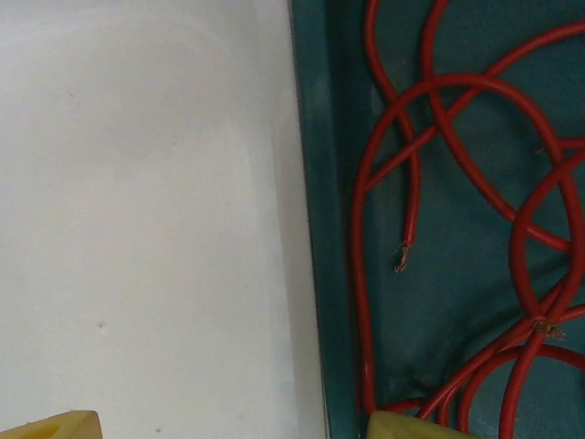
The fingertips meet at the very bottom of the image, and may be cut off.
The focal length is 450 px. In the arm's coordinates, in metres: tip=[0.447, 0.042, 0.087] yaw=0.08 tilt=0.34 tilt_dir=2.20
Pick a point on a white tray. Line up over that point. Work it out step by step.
White tray: at (87, 238)
Where the gripper would land: (266, 339)
Error right in the image ≈ -0.066 m
Error up in the image ≈ 0.033 m
Image right, in the arm's axes = (cos(yaw), sin(yaw)) = (cos(0.08), sin(0.08)) = (0.997, 0.080)
Image up, in the arm's axes = (-sin(yaw), cos(yaw)) = (-0.080, 0.997)
Move = error right × image right + error up × image up = -0.066 × (0.997, 0.080) + 0.033 × (-0.080, 0.997) = (-0.068, 0.028) m
New position = tip + move = (0.447, 0.042) + (-0.068, 0.028) = (0.379, 0.070) m
Length of the move = √((-0.068)² + 0.028²) = 0.074 m
Lined up before the move (within 0.02 m)? 0.074 ≥ 0.02, so no
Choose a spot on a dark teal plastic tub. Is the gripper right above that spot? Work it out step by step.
Dark teal plastic tub: at (439, 310)
Where the gripper would land: (266, 339)
Error right in the image ≈ 0.055 m
Error up in the image ≈ 0.013 m
Image right, in the arm's axes = (cos(yaw), sin(yaw)) = (cos(0.08), sin(0.08)) = (0.997, 0.080)
Image up, in the arm's axes = (-sin(yaw), cos(yaw)) = (-0.080, 0.997)
Move = error right × image right + error up × image up = 0.055 × (0.997, 0.080) + 0.013 × (-0.080, 0.997) = (0.054, 0.017) m
New position = tip + move = (0.447, 0.042) + (0.054, 0.017) = (0.501, 0.059) m
Length of the move = √(0.054² + 0.017²) = 0.057 m
Lined up (within 0.02 m)? 0.057 ≥ 0.02, so no
